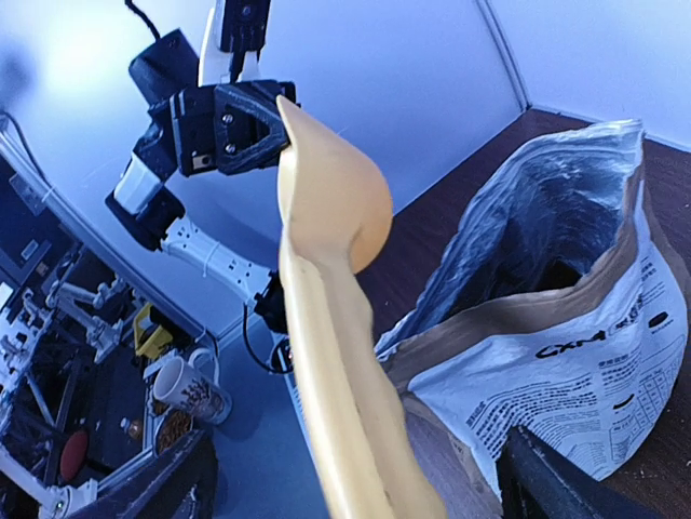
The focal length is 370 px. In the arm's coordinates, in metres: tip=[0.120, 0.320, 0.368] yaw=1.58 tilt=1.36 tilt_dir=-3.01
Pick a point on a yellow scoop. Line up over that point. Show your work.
Yellow scoop: pixel (335, 199)
Going straight down, the gripper lands at: (357, 453)
Offset right in the picture ≈ 0.016 m (as if seen from straight overhead; perspective puts the point's pixel left of the landing spot)
Offset up in the picture ≈ 0.067 m
Picture right, in the arm's axes = (cos(yaw), sin(yaw)) = (cos(1.58), sin(1.58)) = (-0.009, 1.000)
Picture up, in the arm's axes = (-sin(yaw), cos(yaw)) = (-1.000, -0.009)
Move = offset right × picture right + offset up × picture up = 0.016 × (-0.009, 1.000) + 0.067 × (-1.000, -0.009) = (-0.067, 0.015) m
Target = tip + move = (0.120, 0.320) + (-0.067, 0.015) = (0.053, 0.335) m
Length of the move = √((-0.067)² + 0.015²) = 0.069 m
Lined up to begin with (within 0.02 m)? 0.069 ≥ 0.02, so no
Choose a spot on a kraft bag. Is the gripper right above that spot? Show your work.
Kraft bag: pixel (577, 362)
Going straight down, the gripper lands at: (357, 453)
Offset right in the picture ≈ 0.081 m
Offset up in the picture ≈ 0.064 m
Picture right, in the arm's axes = (cos(yaw), sin(yaw)) = (cos(1.58), sin(1.58)) = (-0.009, 1.000)
Picture up, in the arm's axes = (-sin(yaw), cos(yaw)) = (-1.000, -0.009)
Move = offset right × picture right + offset up × picture up = 0.081 × (-0.009, 1.000) + 0.064 × (-1.000, -0.009) = (-0.065, 0.080) m
Target = tip + move = (0.120, 0.320) + (-0.065, 0.080) = (0.055, 0.400) m
Length of the move = √((-0.065)² + 0.080²) = 0.103 m
Lined up (within 0.02 m)? 0.103 ≥ 0.02, so no
